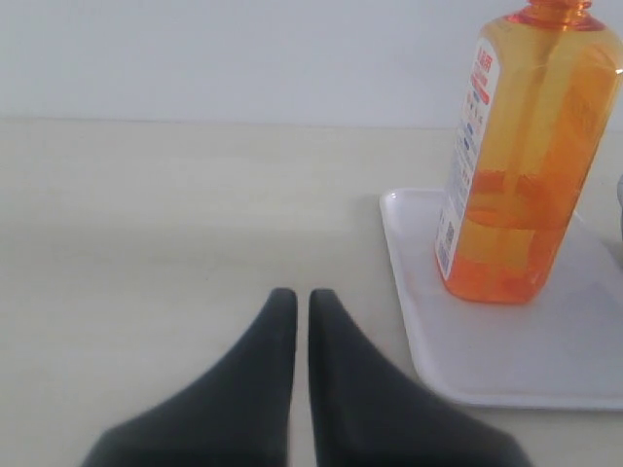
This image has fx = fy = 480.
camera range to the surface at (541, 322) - 37 centimetres
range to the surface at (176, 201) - 50 centimetres
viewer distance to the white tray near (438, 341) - 35 centimetres
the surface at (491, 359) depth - 34 centimetres
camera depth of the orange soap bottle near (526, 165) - 32 centimetres
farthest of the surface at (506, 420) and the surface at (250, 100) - the surface at (250, 100)
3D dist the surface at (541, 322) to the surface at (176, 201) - 35 centimetres
